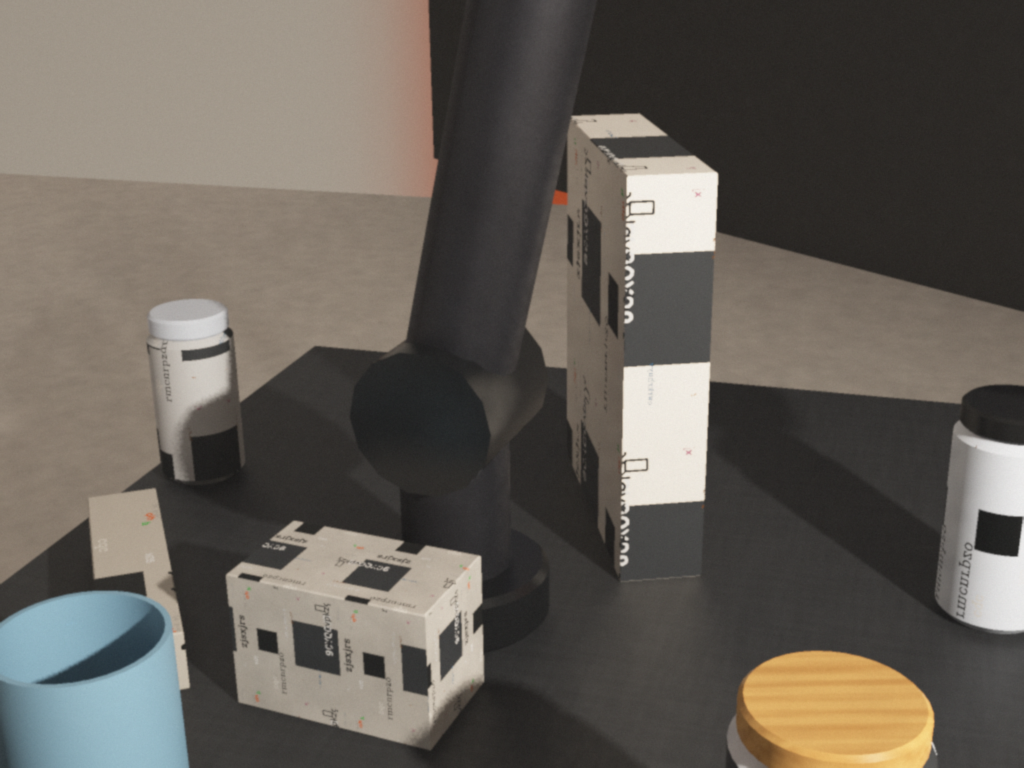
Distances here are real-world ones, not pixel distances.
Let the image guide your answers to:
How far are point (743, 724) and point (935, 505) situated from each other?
50.7cm

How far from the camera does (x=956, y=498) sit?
77.3 centimetres

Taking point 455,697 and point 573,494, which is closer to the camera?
point 455,697

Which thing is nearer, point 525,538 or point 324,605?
point 324,605

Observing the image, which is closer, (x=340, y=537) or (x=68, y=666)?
(x=68, y=666)

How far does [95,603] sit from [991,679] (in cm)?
47.8

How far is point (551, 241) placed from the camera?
15.339ft

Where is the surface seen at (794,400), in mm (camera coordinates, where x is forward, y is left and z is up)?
(1133, -238, -14)

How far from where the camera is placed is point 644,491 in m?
0.826

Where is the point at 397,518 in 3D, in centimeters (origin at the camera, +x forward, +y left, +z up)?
(93.5, 8.0, -9.4)

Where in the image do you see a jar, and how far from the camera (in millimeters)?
[195,391], 959 millimeters

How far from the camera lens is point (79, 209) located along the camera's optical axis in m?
5.226

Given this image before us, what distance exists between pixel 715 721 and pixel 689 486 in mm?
167

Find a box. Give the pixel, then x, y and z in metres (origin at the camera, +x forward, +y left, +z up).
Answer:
(639, 339), at (0.790, -0.075, 0.026)

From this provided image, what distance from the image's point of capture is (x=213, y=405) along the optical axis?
96.8 centimetres

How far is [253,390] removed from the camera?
335.5cm

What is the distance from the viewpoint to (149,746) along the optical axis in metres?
0.609

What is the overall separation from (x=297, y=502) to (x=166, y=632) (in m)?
0.343

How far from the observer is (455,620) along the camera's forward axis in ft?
2.277
